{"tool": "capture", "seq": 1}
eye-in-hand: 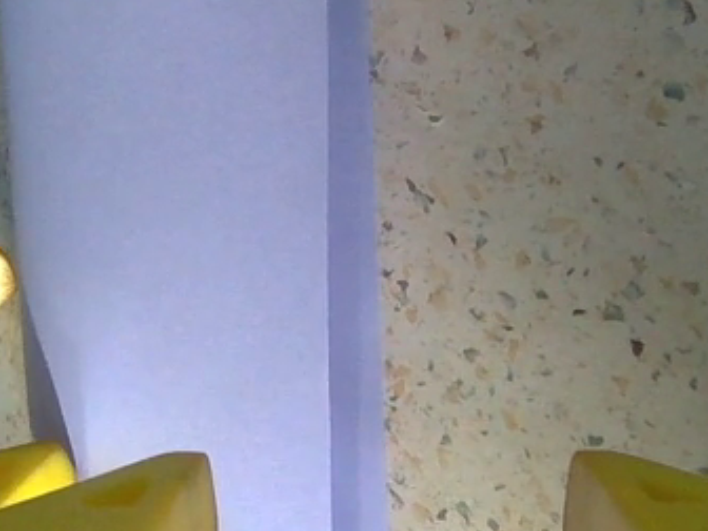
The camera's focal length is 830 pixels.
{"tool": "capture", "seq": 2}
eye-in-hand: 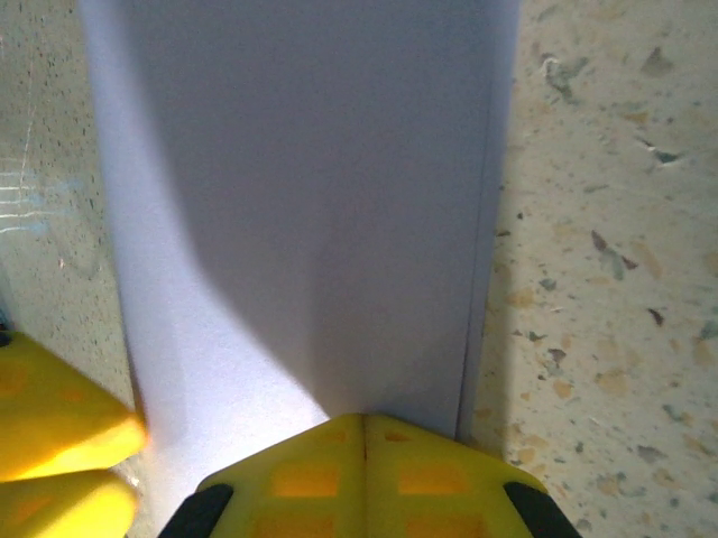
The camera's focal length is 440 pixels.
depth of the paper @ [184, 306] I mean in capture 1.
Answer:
Close to 169 millimeters.
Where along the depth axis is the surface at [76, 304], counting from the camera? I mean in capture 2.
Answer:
The surface at [76, 304] sits about 226 millimeters away.
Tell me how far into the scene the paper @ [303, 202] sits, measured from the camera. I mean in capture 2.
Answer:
That's 93 millimeters.
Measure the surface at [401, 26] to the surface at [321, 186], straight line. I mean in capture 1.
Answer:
It comes to 34 millimeters.
